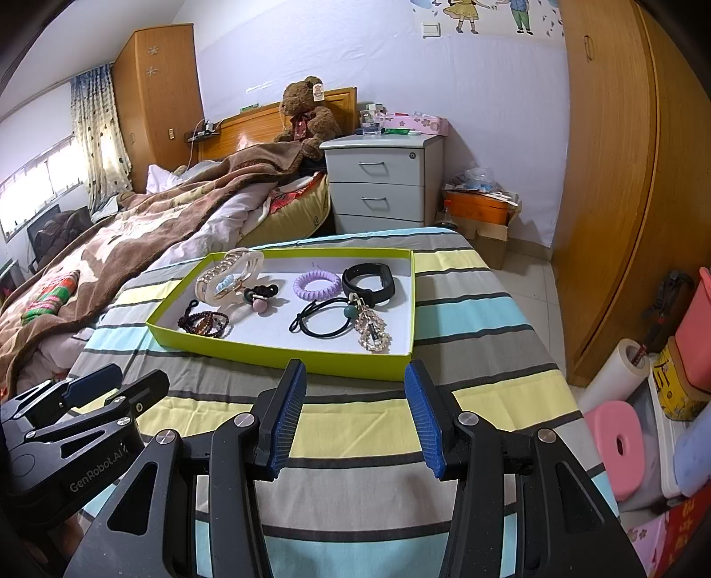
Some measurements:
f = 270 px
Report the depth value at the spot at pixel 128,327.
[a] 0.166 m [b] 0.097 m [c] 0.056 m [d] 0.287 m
d
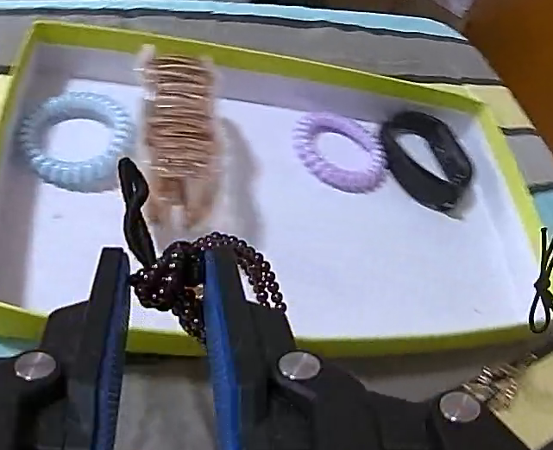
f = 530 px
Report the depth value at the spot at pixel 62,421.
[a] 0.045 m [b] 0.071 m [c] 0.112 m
b
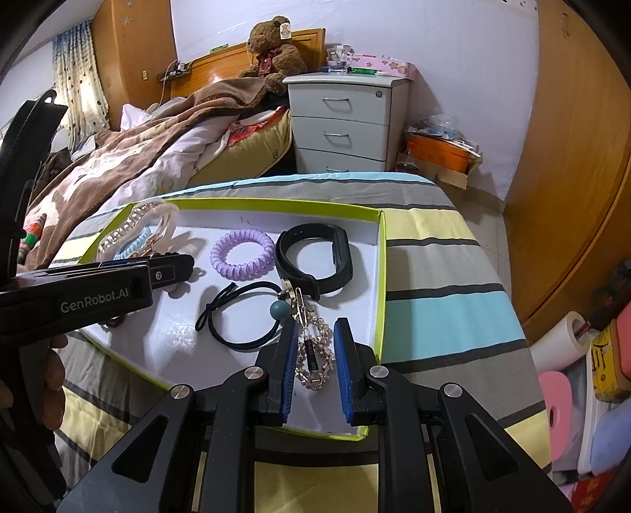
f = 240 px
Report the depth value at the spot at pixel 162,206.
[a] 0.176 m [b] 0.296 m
a
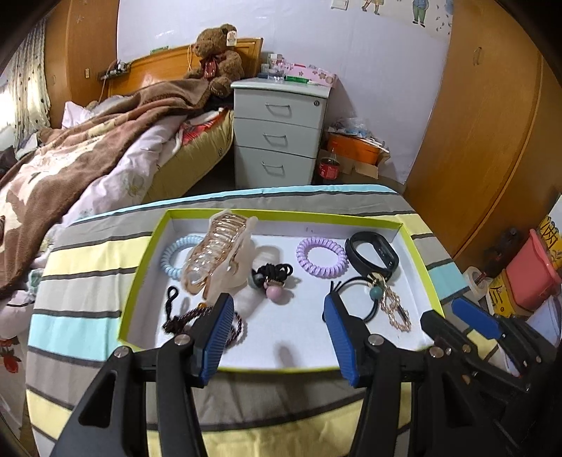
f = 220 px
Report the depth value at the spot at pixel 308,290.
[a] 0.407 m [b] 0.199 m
b
